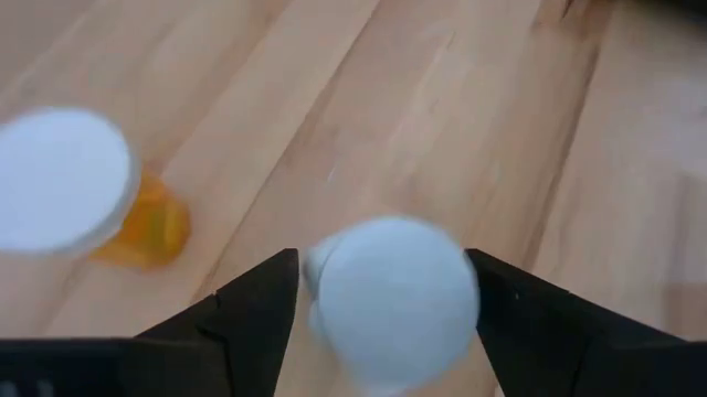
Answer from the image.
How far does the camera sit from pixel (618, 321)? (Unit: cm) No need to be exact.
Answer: 6 centimetres.
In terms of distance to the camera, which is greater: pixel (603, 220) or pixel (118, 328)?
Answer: Pixel (603, 220).
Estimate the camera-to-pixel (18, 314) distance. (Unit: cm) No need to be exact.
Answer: 15 centimetres.
